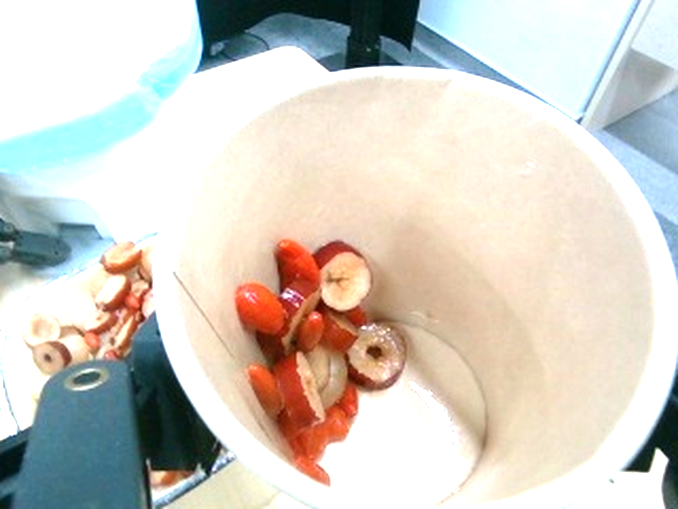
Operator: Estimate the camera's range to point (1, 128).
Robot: 28 centimetres.
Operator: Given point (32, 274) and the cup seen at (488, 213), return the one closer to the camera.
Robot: The cup seen at (488, 213).
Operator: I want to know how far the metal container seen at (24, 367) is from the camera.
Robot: 23 centimetres.
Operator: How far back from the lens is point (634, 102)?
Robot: 155 centimetres.
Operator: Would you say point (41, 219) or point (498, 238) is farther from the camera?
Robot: Point (41, 219).
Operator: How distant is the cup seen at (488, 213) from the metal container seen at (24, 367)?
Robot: 23 centimetres.
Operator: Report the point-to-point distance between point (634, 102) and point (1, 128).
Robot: 181 centimetres.
